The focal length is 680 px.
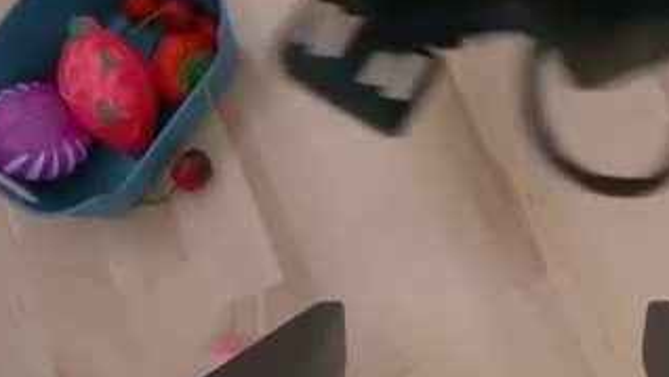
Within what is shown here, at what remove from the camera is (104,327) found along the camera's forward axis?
0.413 metres

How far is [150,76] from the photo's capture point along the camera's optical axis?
409mm

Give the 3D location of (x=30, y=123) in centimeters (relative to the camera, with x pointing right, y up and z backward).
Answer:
(-16.0, 3.5, -39.5)

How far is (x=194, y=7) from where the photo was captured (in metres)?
0.425

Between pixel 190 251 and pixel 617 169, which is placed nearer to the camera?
pixel 617 169

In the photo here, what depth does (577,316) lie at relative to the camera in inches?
14.55

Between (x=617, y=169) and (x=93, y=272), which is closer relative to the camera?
(x=617, y=169)

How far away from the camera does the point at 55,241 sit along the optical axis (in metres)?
0.430

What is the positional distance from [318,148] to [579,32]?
27.5cm

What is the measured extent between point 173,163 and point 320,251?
10.3 cm

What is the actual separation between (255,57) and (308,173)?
0.270ft

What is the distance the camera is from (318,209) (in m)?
0.408

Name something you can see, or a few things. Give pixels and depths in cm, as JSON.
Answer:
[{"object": "teal tupperware", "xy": [1, 51], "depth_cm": 40.7}]

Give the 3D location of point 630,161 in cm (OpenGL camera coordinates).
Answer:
(17.5, 1.6, -38.4)

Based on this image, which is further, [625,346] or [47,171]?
[47,171]

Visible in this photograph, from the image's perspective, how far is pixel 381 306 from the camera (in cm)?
39.0

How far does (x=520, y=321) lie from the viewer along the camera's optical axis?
375 millimetres

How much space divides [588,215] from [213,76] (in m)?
0.230
